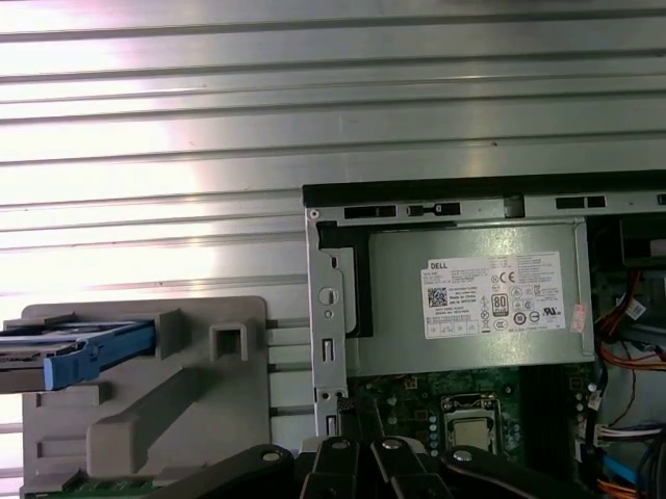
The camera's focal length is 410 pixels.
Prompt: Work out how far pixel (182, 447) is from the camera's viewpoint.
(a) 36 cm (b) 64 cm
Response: (a) 36 cm

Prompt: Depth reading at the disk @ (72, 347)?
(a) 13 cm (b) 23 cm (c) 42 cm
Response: (b) 23 cm

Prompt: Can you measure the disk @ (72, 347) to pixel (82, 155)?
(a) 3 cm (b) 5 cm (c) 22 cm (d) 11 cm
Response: (c) 22 cm

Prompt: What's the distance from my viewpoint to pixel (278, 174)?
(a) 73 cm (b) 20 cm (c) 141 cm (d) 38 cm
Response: (d) 38 cm

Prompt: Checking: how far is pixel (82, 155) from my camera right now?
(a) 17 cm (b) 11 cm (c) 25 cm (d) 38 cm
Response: (d) 38 cm

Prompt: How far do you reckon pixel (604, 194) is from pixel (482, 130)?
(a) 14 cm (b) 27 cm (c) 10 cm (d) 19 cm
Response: (d) 19 cm

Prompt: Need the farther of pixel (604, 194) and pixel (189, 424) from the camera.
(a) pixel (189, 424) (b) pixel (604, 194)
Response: (a) pixel (189, 424)

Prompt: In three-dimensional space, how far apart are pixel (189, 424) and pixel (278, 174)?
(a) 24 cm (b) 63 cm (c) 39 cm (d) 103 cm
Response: (a) 24 cm

